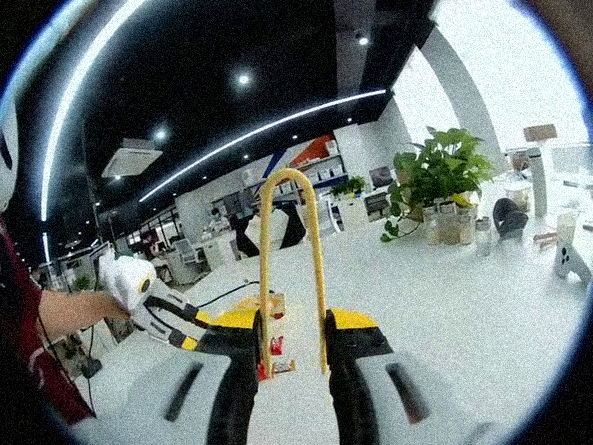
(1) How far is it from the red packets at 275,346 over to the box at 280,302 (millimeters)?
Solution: 161
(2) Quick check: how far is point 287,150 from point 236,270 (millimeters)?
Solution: 4590
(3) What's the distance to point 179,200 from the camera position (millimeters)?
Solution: 5028
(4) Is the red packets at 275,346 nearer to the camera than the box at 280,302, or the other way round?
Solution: red packets
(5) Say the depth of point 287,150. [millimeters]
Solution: 5045
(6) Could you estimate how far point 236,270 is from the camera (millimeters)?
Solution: 1004
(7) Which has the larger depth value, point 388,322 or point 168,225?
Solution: point 168,225
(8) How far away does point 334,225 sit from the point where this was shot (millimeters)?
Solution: 2496
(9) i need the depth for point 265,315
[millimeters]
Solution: 97
